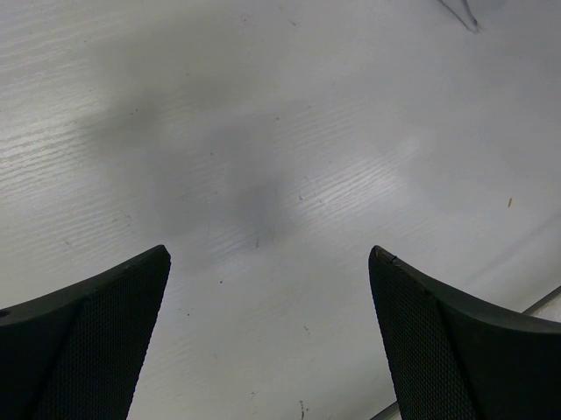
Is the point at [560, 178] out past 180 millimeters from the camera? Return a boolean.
True
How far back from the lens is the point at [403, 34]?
269 millimeters.
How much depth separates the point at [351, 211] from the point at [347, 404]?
74 millimeters.
